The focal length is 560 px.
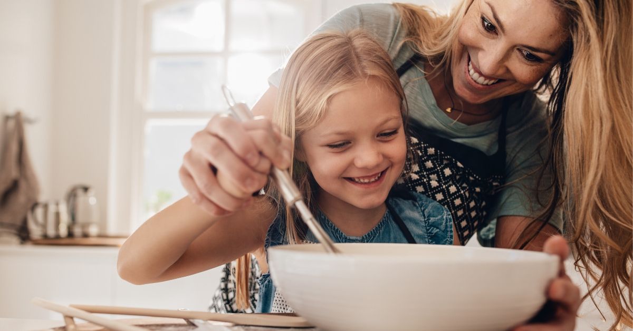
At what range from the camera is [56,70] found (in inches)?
115

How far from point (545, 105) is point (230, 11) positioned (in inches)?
81.6

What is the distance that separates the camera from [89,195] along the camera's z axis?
271 centimetres

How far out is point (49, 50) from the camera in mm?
2906

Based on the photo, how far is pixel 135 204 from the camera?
293cm

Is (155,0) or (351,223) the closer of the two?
(351,223)

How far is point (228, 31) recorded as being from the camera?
9.55 feet

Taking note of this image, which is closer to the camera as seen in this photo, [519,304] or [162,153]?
[519,304]

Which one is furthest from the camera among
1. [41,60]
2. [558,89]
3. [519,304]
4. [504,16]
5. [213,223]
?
[41,60]

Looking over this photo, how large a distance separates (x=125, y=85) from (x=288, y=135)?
7.24 feet

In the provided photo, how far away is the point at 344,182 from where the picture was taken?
3.04ft

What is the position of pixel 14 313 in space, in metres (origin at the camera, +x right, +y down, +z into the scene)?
(-1.36, 0.67, 2.52)

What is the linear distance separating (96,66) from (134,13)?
0.33 meters

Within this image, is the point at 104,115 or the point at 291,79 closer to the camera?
the point at 291,79

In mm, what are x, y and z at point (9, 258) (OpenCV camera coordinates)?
(-1356, 411, 2471)

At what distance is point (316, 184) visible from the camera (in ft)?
3.31

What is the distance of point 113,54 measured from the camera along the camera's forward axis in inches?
112

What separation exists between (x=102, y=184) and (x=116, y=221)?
202 millimetres

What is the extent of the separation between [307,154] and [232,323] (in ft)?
1.44

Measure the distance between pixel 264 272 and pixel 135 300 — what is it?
1.51 meters

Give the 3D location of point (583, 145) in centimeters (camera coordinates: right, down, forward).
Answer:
(45, -3, 94)

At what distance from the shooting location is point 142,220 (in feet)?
9.62

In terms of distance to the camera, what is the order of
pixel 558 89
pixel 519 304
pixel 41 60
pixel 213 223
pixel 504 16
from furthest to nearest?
pixel 41 60, pixel 558 89, pixel 504 16, pixel 213 223, pixel 519 304
